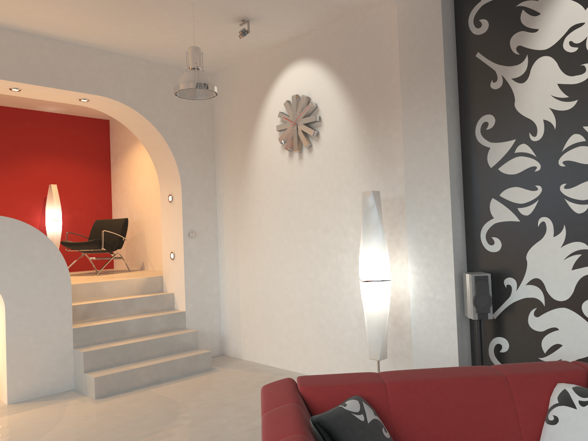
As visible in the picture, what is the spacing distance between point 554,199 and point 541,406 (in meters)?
1.64

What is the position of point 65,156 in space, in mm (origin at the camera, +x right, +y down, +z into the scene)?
(-3606, -1012, 8046)

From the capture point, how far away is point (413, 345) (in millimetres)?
4102

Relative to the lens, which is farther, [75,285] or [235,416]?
[75,285]

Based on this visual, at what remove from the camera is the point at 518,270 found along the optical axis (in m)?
3.69

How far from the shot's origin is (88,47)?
5329mm

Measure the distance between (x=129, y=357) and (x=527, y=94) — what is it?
437cm

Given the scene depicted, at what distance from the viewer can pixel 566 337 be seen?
346 centimetres

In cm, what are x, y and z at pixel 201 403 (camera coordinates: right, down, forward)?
(-81, 161, 447)

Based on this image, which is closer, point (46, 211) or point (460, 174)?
point (460, 174)

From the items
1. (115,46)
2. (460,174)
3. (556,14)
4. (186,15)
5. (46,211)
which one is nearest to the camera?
(556,14)

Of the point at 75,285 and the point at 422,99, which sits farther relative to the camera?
the point at 75,285

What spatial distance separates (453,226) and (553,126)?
97 centimetres

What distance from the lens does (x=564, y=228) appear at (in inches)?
136

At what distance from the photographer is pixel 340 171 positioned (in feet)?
16.1

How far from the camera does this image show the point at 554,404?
2310 millimetres

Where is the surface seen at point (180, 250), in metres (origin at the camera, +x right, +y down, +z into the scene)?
(-1.35, 0.36, 6.06)

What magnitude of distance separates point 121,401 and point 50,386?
833 mm

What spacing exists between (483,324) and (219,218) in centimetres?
358

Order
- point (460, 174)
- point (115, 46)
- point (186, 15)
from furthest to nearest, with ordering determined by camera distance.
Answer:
point (115, 46) > point (186, 15) > point (460, 174)

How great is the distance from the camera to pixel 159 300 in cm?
603

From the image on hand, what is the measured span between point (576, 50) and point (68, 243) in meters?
6.35

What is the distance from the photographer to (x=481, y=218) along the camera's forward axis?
3.89 metres
